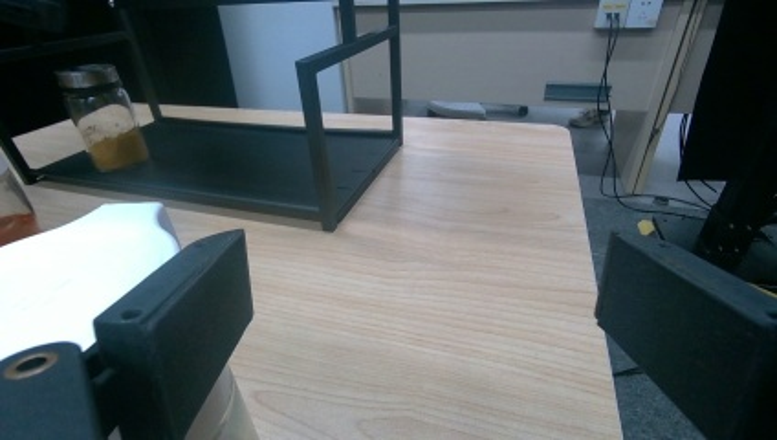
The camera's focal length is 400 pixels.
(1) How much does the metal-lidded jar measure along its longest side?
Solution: 4.8 inches
